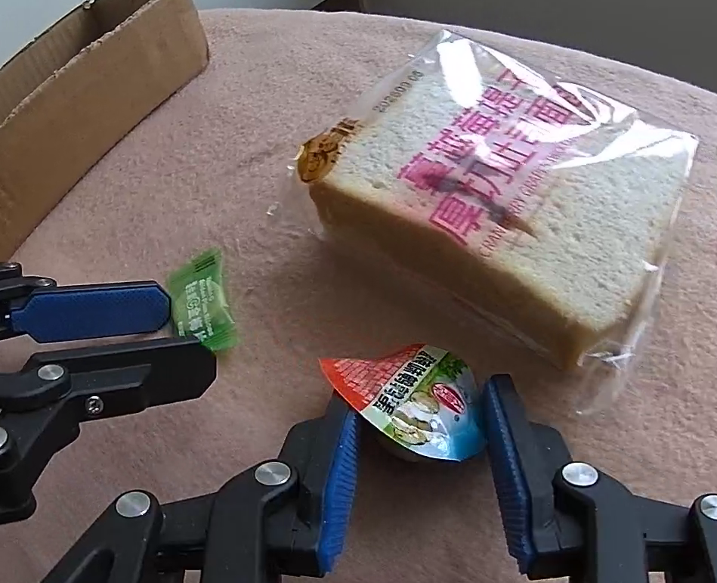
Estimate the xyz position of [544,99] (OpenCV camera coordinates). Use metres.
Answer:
(0.059, -0.062, 0.133)

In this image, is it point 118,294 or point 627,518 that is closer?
point 627,518

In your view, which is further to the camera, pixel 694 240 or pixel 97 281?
pixel 97 281

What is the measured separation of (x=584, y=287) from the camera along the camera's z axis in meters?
0.10

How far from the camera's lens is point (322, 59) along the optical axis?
0.808ft

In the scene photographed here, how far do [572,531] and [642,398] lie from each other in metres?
0.07

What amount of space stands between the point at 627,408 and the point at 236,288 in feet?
0.44

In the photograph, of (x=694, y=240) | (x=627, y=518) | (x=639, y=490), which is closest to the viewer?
(x=627, y=518)

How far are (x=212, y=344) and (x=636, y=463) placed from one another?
0.13m

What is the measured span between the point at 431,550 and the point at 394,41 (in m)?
0.25

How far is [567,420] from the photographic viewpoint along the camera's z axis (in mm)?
116

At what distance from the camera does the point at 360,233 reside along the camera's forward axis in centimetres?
14.1

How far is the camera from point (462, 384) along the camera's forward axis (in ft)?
0.39

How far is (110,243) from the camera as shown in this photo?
196 mm

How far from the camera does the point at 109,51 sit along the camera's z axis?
8.17 inches

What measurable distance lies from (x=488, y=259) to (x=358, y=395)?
0.05 meters

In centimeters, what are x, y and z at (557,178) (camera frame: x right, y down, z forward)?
(5.4, -3.1, 11.7)

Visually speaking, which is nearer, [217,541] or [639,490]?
[217,541]

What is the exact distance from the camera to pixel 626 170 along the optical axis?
0.373ft

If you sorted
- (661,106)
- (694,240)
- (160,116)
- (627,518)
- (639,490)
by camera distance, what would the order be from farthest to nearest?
1. (160,116)
2. (661,106)
3. (694,240)
4. (639,490)
5. (627,518)

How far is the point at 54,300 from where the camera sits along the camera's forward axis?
138 millimetres

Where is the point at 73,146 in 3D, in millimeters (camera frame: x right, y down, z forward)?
(-165, -78, 220)

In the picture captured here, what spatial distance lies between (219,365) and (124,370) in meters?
0.04
